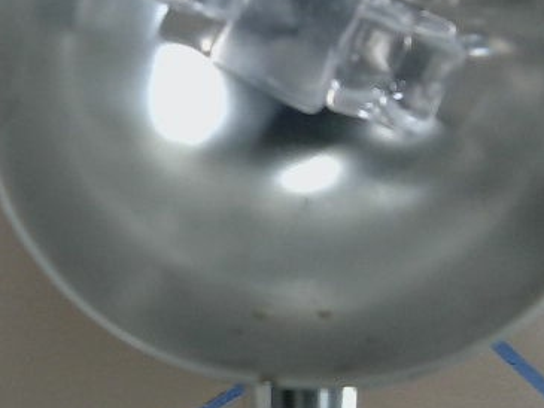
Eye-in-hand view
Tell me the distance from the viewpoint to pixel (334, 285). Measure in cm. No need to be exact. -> Maybe 12 centimetres.
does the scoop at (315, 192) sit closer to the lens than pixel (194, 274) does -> no
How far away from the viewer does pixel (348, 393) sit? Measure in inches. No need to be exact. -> Around 5 inches.
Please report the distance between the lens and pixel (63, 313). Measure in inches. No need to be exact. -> 15 inches from the camera.
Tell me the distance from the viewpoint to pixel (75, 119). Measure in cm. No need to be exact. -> Maybe 13 centimetres.
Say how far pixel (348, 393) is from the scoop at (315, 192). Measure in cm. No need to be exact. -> Estimated: 5 centimetres.
